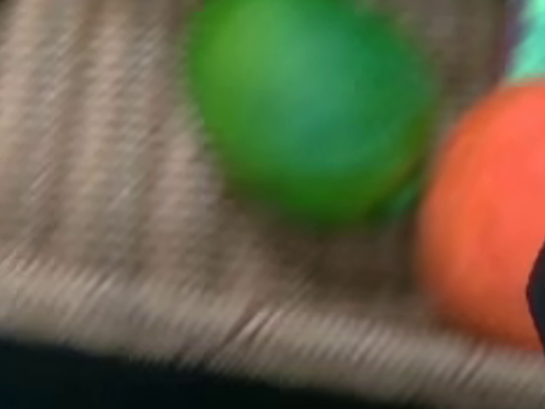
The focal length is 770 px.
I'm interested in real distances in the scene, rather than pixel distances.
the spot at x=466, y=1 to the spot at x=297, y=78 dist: 118 millimetres
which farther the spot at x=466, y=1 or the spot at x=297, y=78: the spot at x=466, y=1
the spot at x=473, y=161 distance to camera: 195 millimetres
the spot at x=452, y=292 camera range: 201 millimetres
